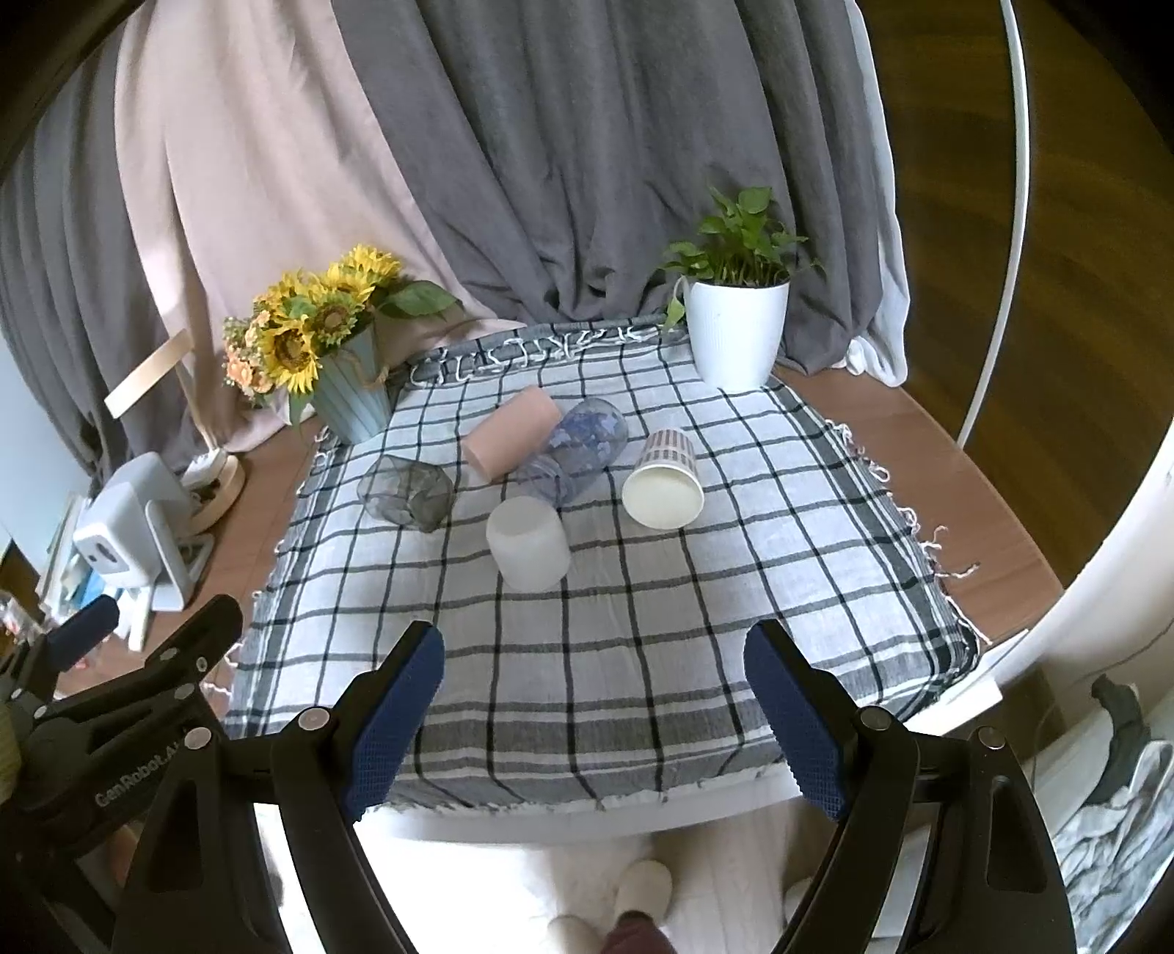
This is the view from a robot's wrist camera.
<question>Supposing the image were spun a quarter turn four times, would the potted plant at (737, 315) lie to the left or right of the pink cup at (511, 434)?</question>
<answer>right</answer>
<question>If the pink cup at (511, 434) were moved slightly rightward in the frame, would it get farther from the potted plant at (737, 315) in the image?</question>
<answer>no</answer>
